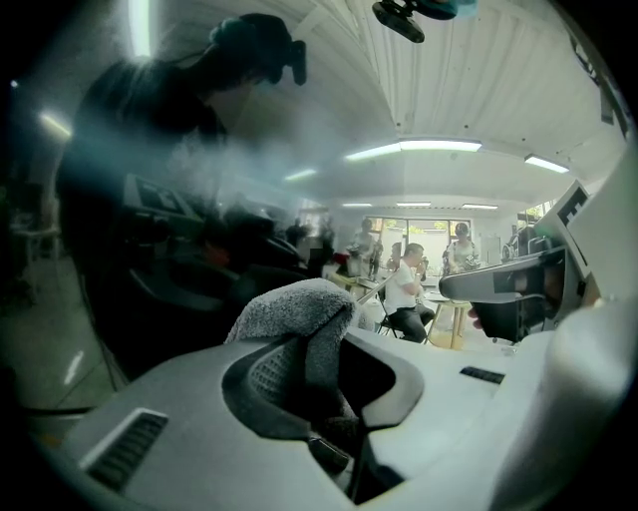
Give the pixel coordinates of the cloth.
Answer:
(293, 304)

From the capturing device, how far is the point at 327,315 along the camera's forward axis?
91mm

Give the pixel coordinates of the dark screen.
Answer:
(140,240)

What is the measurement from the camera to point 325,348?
8.5 cm

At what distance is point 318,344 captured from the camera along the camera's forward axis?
3.40 inches
